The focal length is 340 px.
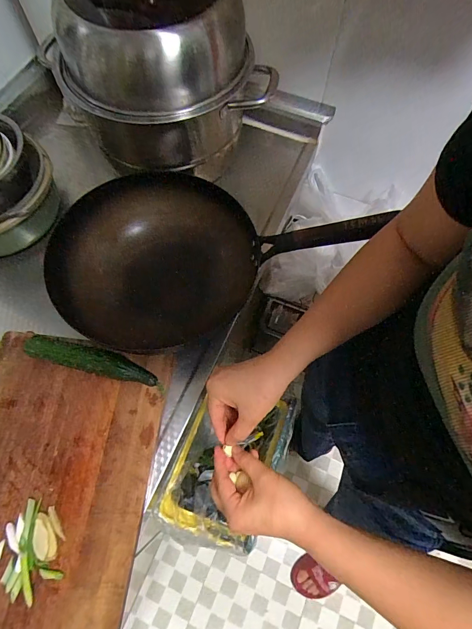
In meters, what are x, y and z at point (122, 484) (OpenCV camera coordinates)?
(-0.146, 0.218, 0.436)

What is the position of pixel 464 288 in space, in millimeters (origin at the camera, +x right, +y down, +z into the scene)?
(156, -18, 233)

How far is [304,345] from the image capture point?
38.8 centimetres

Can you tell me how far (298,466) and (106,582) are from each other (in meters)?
0.88

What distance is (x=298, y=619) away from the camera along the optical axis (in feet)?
3.29

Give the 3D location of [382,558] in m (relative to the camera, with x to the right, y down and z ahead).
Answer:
(0.132, 0.219, 0.305)

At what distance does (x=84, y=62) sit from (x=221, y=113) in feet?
0.64

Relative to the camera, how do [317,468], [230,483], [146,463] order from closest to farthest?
[230,483] < [146,463] < [317,468]

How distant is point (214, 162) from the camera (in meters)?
0.60

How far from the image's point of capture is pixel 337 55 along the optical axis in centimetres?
57.6

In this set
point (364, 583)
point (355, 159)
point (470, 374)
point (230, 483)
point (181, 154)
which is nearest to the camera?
point (470, 374)

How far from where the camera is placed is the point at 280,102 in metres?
0.67

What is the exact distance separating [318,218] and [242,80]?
38.5cm

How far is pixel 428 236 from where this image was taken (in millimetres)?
343

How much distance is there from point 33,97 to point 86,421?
2.174ft

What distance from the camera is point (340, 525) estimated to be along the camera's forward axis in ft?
1.11

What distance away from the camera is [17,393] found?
0.48m

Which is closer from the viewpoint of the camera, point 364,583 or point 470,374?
point 470,374

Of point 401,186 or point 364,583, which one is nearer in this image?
point 364,583

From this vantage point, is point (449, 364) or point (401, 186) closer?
point (449, 364)

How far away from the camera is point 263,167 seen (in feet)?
2.60

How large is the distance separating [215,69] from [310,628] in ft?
4.57

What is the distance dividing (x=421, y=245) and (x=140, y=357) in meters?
0.38
